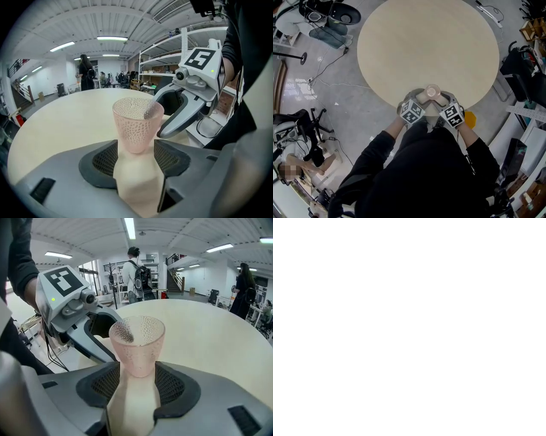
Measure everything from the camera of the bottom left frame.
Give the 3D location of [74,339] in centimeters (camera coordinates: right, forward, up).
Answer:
(-9.9, 10.1, -2.1)

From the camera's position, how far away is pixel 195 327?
34.3cm

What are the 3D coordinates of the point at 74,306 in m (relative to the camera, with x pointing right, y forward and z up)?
(-0.104, 0.106, 0.034)

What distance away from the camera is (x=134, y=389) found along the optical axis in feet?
0.493

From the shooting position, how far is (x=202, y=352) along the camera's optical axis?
21.0 cm

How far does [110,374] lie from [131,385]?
11.4cm

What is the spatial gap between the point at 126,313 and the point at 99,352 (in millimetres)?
493

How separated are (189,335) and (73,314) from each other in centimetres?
39.8

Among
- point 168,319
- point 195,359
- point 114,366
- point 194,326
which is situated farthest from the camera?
point 168,319

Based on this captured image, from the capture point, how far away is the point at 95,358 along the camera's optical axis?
11.3 centimetres

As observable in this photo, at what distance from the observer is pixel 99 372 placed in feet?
0.226

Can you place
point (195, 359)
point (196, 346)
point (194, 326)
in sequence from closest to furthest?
point (195, 359) → point (196, 346) → point (194, 326)

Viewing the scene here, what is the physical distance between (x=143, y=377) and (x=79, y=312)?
20.5 centimetres

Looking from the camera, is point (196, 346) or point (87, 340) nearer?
point (87, 340)

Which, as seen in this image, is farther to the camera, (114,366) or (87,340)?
(87,340)

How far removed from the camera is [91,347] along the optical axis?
4.51 inches

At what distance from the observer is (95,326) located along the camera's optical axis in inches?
6.93

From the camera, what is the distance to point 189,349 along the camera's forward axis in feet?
0.770

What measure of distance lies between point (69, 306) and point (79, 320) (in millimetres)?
31

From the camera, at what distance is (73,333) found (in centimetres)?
10.3

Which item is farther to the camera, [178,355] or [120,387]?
[178,355]

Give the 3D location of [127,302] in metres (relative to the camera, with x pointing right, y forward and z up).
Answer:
(-0.459, 3.713, 1.254)

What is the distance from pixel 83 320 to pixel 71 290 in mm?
57
